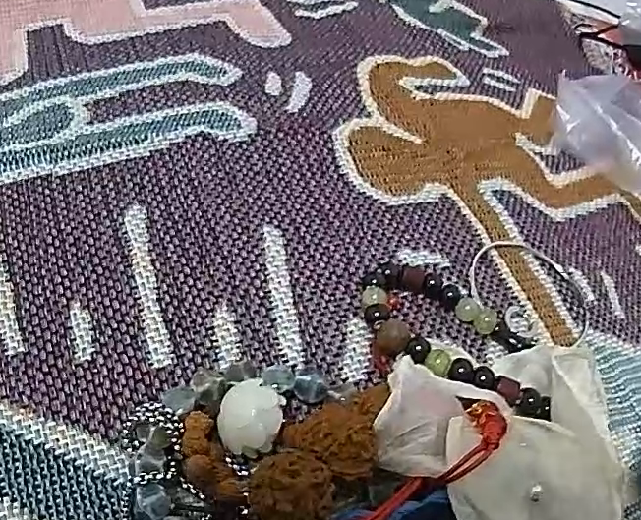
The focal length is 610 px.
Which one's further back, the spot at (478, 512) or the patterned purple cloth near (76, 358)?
The patterned purple cloth near (76, 358)
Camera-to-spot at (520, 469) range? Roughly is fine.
About 5 in
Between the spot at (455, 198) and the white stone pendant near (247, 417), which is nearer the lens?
The white stone pendant near (247, 417)
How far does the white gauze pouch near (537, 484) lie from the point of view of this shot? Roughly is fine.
About 5 in
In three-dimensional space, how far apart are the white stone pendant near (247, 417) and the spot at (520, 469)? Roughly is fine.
About 3 in
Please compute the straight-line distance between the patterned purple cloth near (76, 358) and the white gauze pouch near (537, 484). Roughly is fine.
About 5 in
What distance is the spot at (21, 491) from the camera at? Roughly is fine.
About 5 in
